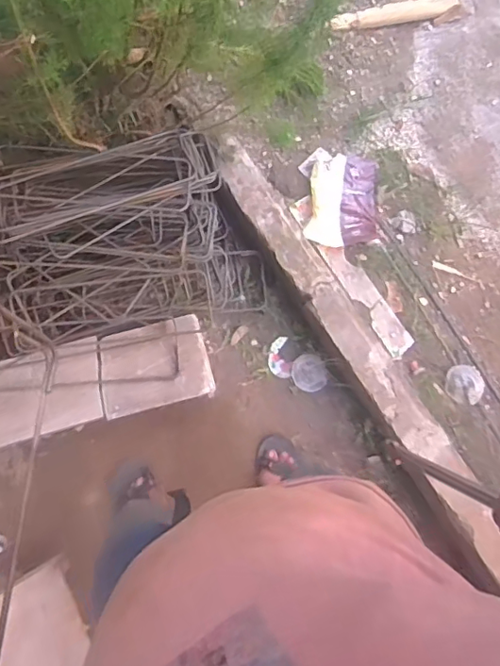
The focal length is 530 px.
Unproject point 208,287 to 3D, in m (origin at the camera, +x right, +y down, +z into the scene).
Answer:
(-0.108, -0.122, 1.362)

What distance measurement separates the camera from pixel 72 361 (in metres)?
1.33

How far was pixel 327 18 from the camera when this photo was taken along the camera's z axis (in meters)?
1.33

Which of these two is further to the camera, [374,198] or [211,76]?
[374,198]

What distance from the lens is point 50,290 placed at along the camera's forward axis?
1309mm

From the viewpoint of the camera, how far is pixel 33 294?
4.279ft

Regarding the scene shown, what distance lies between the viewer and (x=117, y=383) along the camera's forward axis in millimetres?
1336

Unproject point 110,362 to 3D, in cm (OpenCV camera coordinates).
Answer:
(-34.8, 6.9, 132.9)

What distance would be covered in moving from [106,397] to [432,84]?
1.23 m

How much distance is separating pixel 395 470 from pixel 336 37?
111.7cm

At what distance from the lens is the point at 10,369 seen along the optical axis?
131.6cm

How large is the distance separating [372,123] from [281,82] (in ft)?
0.94

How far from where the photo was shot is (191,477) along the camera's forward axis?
1.43 m

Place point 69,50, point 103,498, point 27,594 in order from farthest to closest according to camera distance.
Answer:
point 103,498 > point 27,594 > point 69,50

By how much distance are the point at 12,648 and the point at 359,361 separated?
37.44 inches

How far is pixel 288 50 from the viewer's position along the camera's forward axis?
51.32 inches

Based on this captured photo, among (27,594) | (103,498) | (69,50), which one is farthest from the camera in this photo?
(103,498)

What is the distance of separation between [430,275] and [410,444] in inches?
17.20

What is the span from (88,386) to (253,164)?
703mm

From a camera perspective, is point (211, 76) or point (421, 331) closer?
point (211, 76)

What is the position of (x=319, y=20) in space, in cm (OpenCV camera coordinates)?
(19.0, -83.8, 131.2)

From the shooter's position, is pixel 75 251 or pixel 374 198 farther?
pixel 374 198

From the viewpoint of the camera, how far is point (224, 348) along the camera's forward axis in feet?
4.64
